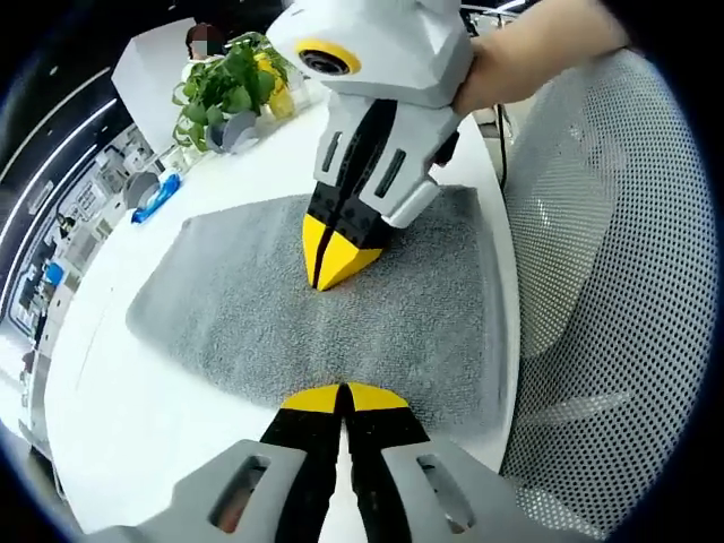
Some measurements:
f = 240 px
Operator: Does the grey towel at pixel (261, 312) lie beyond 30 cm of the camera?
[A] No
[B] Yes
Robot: [A] No
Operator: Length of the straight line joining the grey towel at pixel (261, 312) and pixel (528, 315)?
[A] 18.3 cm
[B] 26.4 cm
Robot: [A] 18.3 cm
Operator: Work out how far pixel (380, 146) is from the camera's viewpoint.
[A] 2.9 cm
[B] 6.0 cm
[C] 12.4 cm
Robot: [C] 12.4 cm
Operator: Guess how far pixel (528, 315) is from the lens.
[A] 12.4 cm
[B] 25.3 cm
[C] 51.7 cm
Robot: [A] 12.4 cm
